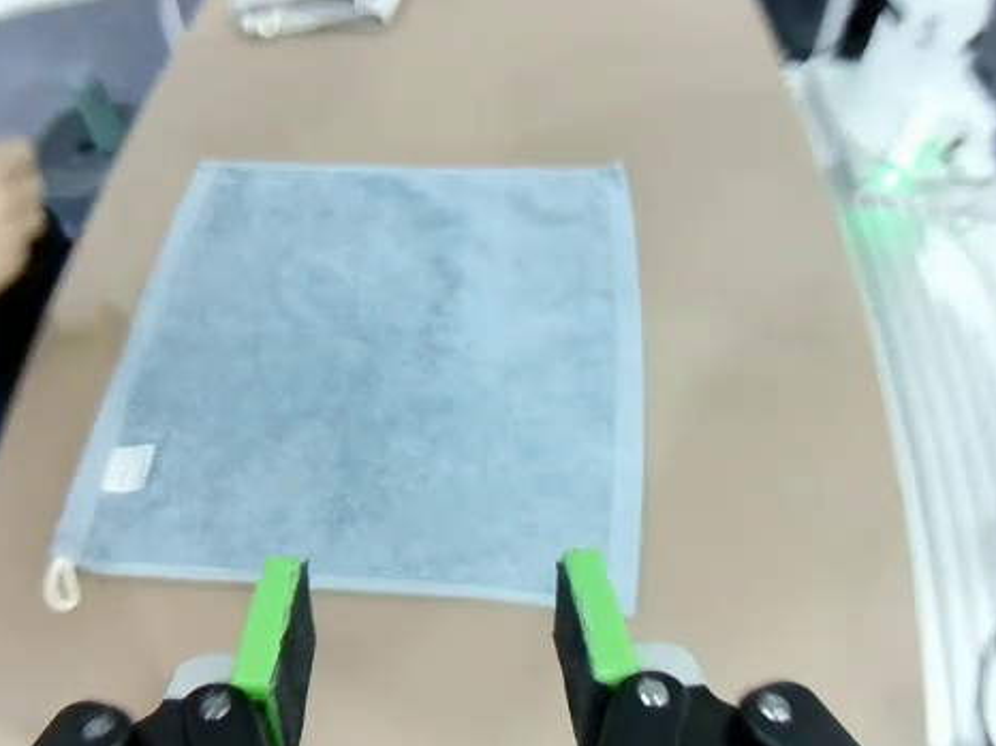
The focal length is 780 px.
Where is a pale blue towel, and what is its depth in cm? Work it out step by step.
Pixel: (394, 375)
Edges: (123, 355), (641, 392)
Size in the image = √((641 - 123)² + (392 - 355)²) = 519 px
Actual size ≈ 34.8 cm
Depth = focal length · actual size / size in the image = 780 · 34.8 / 519 = 52.3 cm
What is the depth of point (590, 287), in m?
0.518
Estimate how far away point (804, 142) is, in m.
0.591
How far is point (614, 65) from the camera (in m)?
0.651
